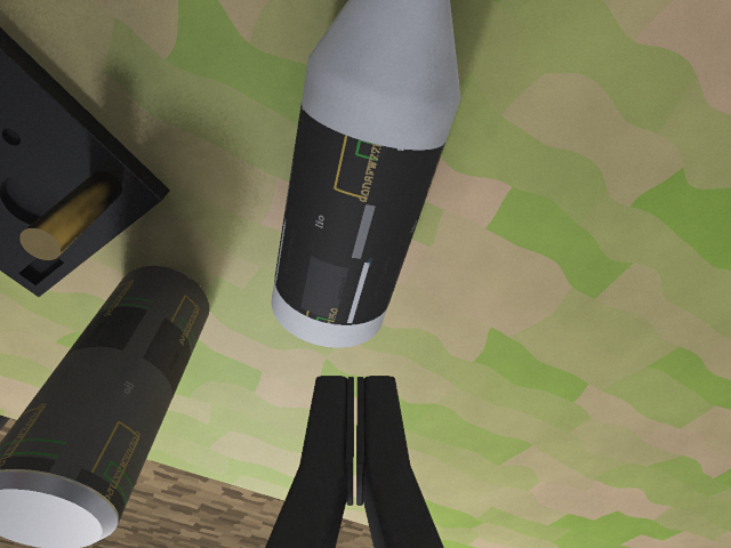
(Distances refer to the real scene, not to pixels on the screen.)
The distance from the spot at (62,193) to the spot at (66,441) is 12 cm.
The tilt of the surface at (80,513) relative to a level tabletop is 2 degrees.
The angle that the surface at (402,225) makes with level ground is 42 degrees.
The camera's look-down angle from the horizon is 54 degrees.
